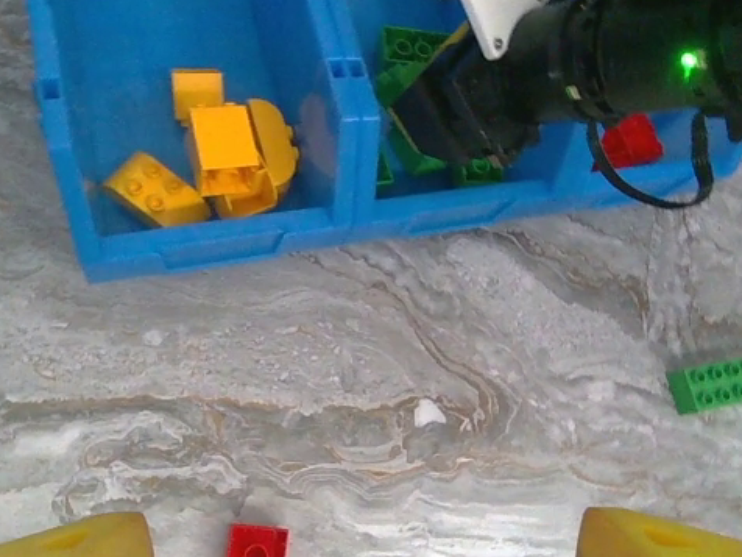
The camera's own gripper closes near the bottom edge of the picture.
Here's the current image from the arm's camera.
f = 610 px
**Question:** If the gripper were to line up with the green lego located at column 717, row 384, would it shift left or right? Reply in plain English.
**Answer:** Going by the photo, right.

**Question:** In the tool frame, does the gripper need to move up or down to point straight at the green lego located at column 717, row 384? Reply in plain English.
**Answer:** In the gripper's own frame, the vertical direction toward the green lego located at column 717, row 384 is down.

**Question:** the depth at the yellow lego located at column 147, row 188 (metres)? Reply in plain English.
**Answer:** Maybe 0.375 m.

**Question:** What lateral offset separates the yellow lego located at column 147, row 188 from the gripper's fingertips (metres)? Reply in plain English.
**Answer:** 0.132 m to the left to line up with the yellow lego located at column 147, row 188.

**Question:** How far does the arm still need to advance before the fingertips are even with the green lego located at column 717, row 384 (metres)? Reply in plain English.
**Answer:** About 0.307 m.

